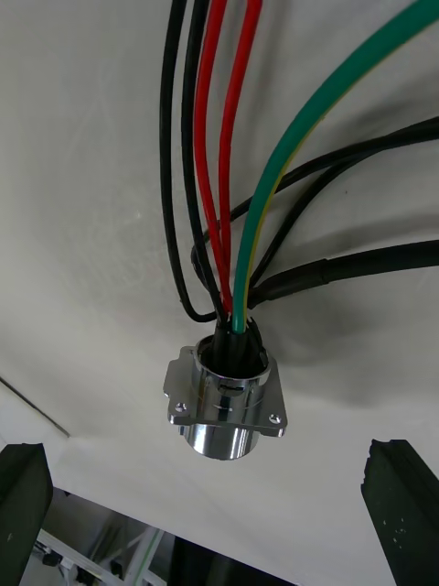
How far off is the spot at column 82, row 30 from whoever took this picture? Answer: 75 mm
Estimate the camera's range to the spot at column 415, row 135. Answer: 60 mm
How far away from the viewer does the spot at column 377, row 392 sit? Answer: 107 mm
